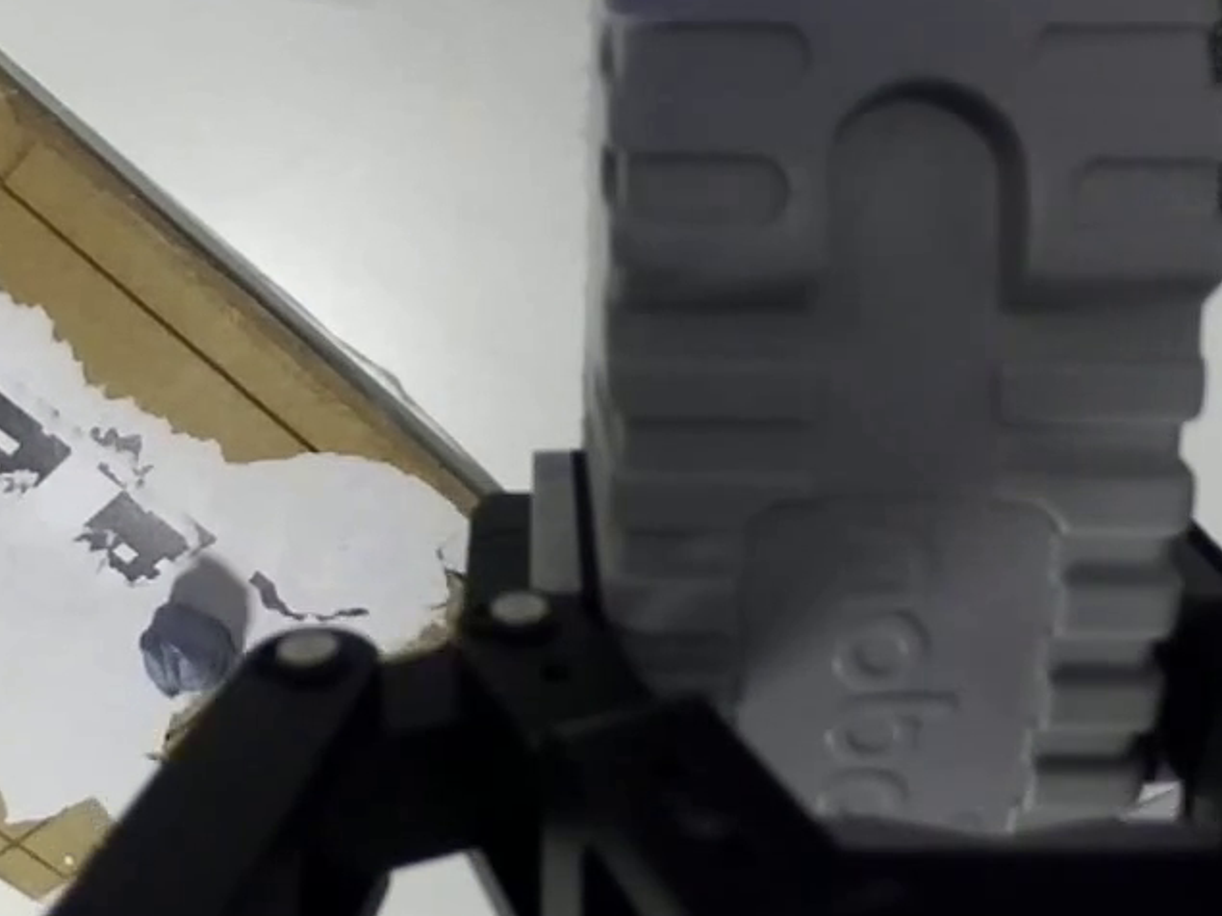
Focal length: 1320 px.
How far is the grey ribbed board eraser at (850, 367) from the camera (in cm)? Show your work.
Physical span ≈ 5.7 cm
Edge pixels: (589, 361), (1201, 377)
Apparent span = √((1201 − 589)² + (377 − 361)²) = 612 px
Distance from the camera = focal length × physical span ÷ apparent span = 1320 × 5.7 ÷ 612 = 12.3 cm
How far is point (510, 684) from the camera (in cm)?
11.5
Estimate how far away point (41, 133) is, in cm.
33.7
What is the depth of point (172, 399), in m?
0.376
